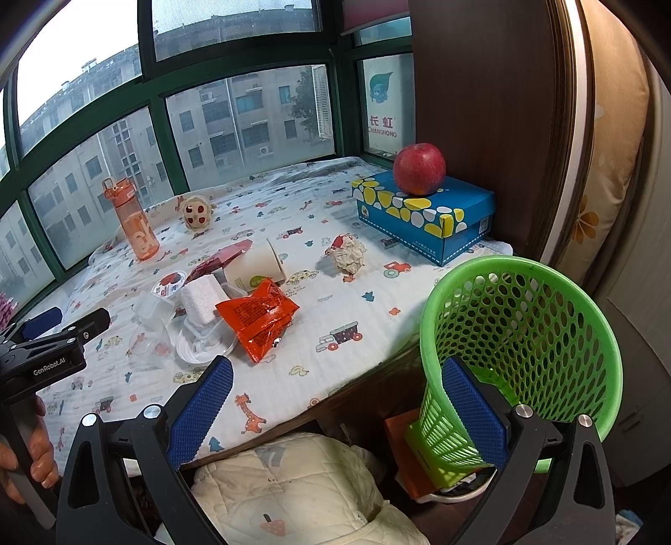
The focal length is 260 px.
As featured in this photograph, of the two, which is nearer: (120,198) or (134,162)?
(120,198)

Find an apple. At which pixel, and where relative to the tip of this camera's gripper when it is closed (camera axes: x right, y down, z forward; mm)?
(420, 168), offset (124, -210, 210)

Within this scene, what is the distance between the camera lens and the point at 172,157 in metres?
0.622

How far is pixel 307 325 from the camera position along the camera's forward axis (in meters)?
0.323

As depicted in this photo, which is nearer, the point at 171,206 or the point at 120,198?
the point at 120,198

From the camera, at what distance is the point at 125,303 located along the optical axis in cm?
40.9

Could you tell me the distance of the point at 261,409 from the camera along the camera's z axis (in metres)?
0.239

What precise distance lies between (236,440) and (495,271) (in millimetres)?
371

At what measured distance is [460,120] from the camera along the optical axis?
1.171 feet

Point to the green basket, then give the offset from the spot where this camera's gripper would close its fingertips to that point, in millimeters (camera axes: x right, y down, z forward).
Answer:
[520,336], offset (298, 45, 203)

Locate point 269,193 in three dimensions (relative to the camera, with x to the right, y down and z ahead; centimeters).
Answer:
(-19.2, -27.0, 71.0)

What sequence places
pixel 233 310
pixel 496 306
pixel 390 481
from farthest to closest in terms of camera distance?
pixel 390 481 → pixel 496 306 → pixel 233 310

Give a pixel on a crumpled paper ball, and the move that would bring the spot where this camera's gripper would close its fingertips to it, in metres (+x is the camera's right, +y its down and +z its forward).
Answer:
[348,254], offset (0.019, -0.082, 0.246)

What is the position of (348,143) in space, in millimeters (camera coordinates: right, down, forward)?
(52, -535, 868)

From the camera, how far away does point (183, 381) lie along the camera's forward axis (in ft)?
0.896

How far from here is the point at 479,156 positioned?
0.363m

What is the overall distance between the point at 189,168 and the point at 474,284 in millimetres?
852

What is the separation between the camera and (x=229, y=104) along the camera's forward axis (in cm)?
62.6

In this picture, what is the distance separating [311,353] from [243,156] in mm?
758

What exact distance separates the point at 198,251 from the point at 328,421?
1.421ft
